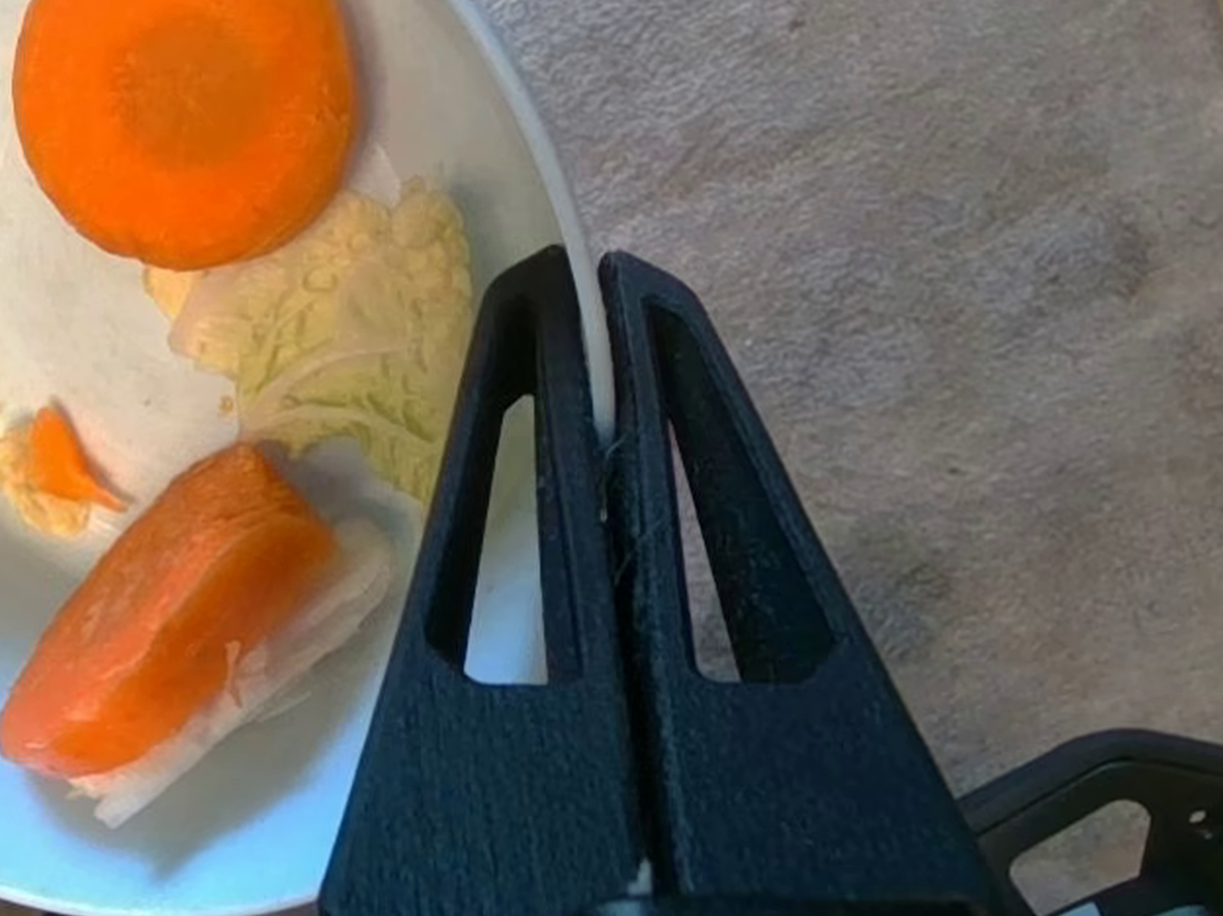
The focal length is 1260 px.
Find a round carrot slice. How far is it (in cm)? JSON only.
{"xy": [182, 59], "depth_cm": 14.5}
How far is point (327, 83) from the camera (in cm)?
14.4
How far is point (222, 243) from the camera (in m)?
0.149
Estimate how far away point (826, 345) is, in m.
0.775
